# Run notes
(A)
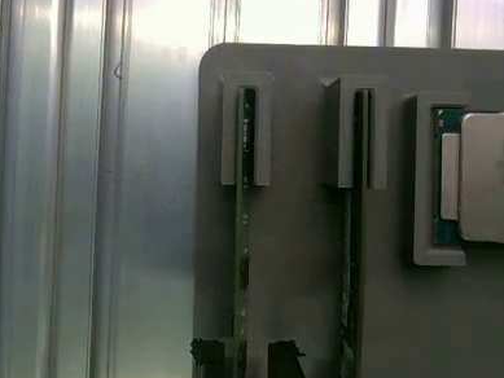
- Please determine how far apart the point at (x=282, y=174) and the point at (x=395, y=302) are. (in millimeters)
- approximately 61 mm
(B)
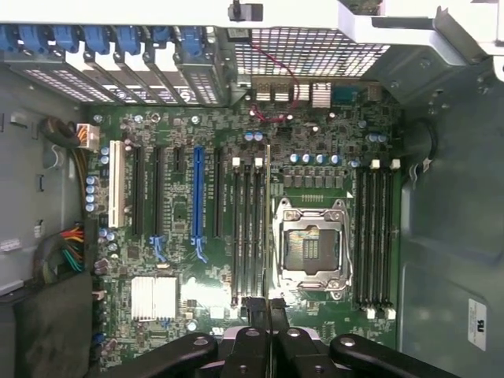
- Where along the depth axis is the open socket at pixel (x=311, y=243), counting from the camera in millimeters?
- approximately 317 mm
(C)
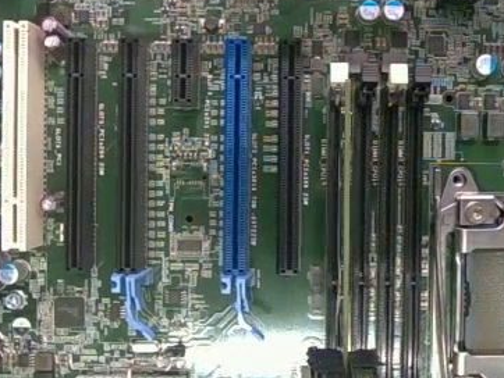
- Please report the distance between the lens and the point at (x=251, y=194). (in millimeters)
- approximately 220 mm
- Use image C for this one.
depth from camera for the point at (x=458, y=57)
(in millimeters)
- approximately 209 mm
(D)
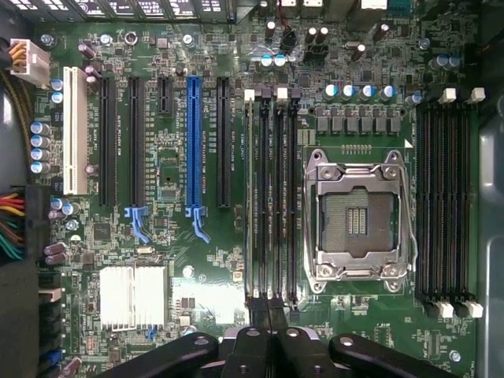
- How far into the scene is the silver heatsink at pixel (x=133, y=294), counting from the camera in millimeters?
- approximately 214 mm
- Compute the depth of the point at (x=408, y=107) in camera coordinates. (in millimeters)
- approximately 225 mm
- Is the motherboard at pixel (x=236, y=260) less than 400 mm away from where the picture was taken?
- yep
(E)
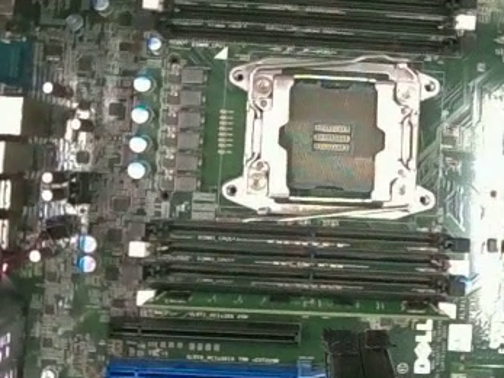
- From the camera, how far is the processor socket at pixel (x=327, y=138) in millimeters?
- approximately 277 mm
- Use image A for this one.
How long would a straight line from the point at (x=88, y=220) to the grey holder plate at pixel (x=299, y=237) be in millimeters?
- approximately 77 mm
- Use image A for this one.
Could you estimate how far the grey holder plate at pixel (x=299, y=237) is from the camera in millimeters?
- approximately 182 mm
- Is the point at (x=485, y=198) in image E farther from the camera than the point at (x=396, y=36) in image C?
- yep
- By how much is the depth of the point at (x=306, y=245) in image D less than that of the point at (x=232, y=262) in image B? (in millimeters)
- 95 mm
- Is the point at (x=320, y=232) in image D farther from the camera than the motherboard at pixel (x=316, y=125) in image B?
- nope
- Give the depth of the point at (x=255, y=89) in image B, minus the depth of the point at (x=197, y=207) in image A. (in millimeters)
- 121 mm
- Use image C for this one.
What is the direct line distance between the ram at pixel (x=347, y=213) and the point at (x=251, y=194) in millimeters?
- approximately 39 mm
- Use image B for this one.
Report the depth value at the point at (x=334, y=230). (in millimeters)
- approximately 317 mm
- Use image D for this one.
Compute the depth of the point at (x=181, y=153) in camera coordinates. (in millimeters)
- approximately 223 mm
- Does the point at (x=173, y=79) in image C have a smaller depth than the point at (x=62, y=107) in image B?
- yep
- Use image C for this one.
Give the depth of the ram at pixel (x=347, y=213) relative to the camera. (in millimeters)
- approximately 214 mm
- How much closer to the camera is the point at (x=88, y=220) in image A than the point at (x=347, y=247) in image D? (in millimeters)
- 37 mm
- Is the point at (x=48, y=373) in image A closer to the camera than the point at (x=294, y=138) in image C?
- yep
